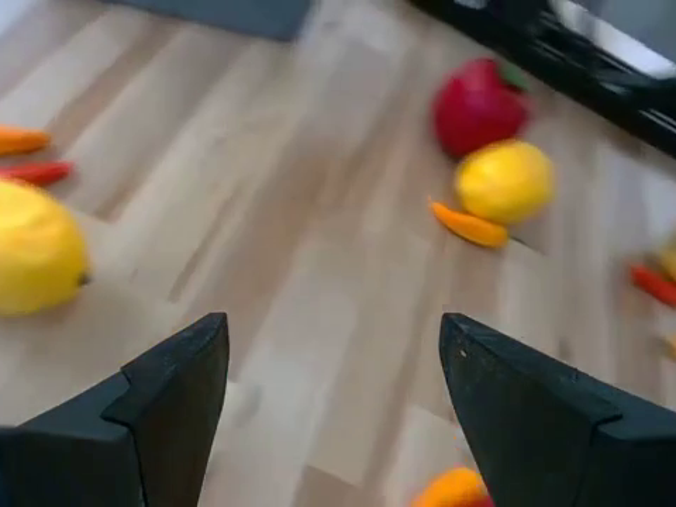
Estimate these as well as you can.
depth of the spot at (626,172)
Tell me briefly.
Approximately 42.5 centimeters.

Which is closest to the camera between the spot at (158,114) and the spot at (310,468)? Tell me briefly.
Looks like the spot at (310,468).

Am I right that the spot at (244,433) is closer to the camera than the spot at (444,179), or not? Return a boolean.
True

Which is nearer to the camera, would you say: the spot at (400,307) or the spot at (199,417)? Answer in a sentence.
It's the spot at (199,417).

